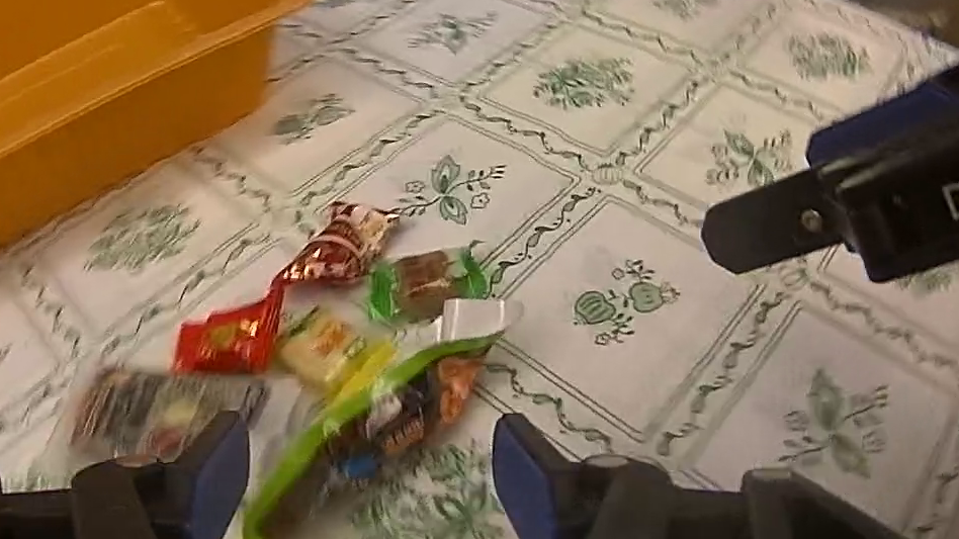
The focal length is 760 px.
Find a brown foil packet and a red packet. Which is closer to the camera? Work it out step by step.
Brown foil packet: at (347, 244), depth ≈ 27.7 cm
Red packet: at (230, 336), depth ≈ 24.7 cm
Depths: 24.7 < 27.7
Closer to the camera: red packet
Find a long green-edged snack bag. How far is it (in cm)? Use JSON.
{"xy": [383, 425], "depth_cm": 21.0}
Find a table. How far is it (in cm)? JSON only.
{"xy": [645, 58], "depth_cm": 35.0}
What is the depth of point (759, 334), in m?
0.233
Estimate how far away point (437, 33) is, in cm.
39.5
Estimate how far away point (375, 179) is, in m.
0.318
